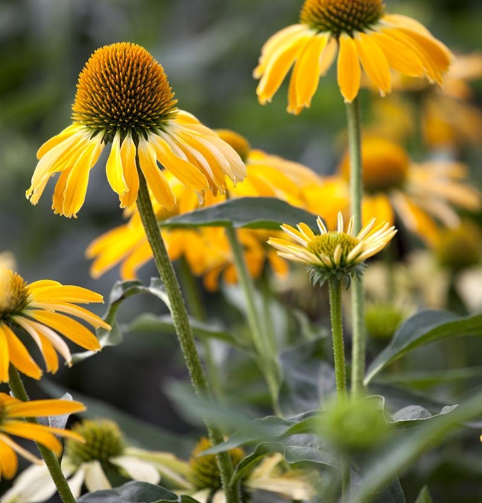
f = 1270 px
[request] Need the yellow coneflower at (209, 240)'s length. Reply in plain English.
[reply] Taking its longest dimension, the yellow coneflower at (209, 240) measures about 11.2 centimetres.
[request] Which has the lower depth value, the broad pointed leaf at (245, 214) or the yellow coneflower at (209, 240)? Reply in plain English.
[reply] Looking at the broad pointed leaf at (245, 214) and the yellow coneflower at (209, 240), the camera sits closer to the broad pointed leaf.
[request] To pick up the cone disc florets at (123, 92), how wide is it across? Reply in plain English.
[reply] The real-world width of the cone disc florets at (123, 92) is close to 3.4 centimetres.
[request] What is the direct line distance between the yellow coneflower at (209, 240) and the pale yellow petal at (154, 175)? Reply in plain English.
[reply] distance from the yellow coneflower at (209, 240) to the pale yellow petal at (154, 175) is roughly 15.1 centimetres
[request] Depth to the cone disc florets at (123, 92), please. Reply in plain English.
[reply] The distance between the camera and the cone disc florets at (123, 92) comes out to 45.2 centimetres.
